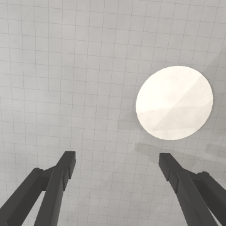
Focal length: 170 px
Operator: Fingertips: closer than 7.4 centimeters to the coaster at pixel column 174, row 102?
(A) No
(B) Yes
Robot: A
